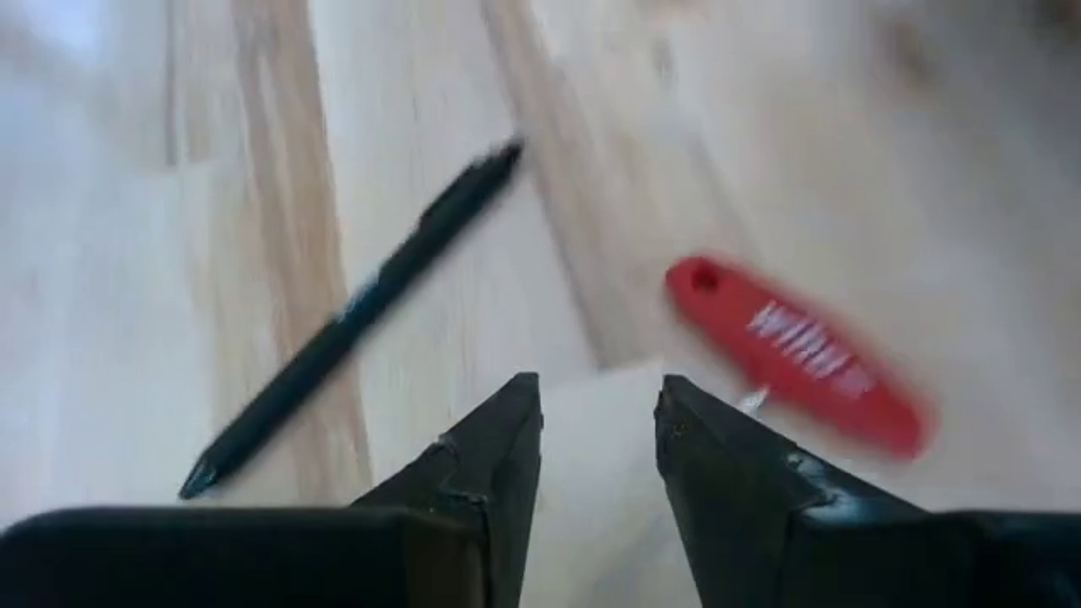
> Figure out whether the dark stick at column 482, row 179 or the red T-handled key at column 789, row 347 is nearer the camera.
The red T-handled key
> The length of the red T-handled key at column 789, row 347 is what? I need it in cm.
Approx. 8.0 centimeters
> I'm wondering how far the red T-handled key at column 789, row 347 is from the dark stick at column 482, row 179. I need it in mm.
Approx. 106 millimeters
